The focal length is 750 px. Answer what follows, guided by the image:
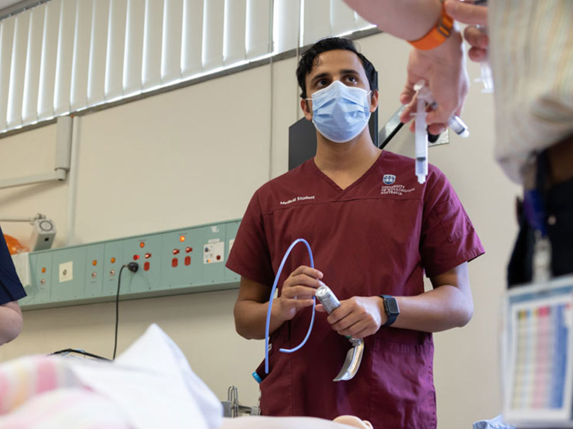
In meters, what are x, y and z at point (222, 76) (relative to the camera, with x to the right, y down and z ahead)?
(-0.33, -0.70, 3.81)

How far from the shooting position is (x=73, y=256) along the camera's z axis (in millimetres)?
3903

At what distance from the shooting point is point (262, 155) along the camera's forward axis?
11.6 feet

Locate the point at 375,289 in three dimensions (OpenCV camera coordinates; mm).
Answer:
(222, 188, 1852)

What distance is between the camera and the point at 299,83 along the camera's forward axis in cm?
222

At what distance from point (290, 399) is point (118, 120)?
2.67 metres

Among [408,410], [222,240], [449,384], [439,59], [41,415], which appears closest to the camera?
[41,415]

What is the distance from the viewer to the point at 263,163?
3527 mm

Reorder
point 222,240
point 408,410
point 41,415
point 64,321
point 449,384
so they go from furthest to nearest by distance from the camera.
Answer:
1. point 64,321
2. point 222,240
3. point 449,384
4. point 408,410
5. point 41,415

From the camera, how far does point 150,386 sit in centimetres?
66

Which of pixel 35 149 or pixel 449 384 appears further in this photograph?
pixel 35 149

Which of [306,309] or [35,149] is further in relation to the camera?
[35,149]

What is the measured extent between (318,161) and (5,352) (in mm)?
2866

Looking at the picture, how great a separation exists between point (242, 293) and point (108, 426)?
149 centimetres

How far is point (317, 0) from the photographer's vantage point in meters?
3.57

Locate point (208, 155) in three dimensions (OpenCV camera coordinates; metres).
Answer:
(-0.39, -0.30, 3.74)

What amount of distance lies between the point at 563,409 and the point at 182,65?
355 cm

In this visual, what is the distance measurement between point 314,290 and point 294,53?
6.90 ft

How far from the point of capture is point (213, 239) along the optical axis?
11.2 feet

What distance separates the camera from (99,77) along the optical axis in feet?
14.0

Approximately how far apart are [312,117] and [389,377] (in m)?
0.75

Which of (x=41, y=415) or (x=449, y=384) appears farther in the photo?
(x=449, y=384)

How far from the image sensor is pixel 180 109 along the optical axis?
3.91 meters
